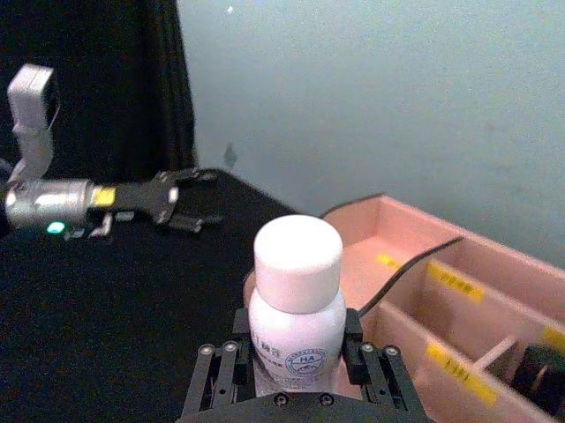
Quick one: point (446, 40) or the cleanser near (297, 300), which is farther out from the camera?
point (446, 40)
Taking depth into account, what's the distance between the cleanser near (297, 300) and point (458, 43) in centimetres? Number only.
38.0
how much further back is point (361, 60) compared to point (458, 43)
(in centimetres) Number only.
11.0
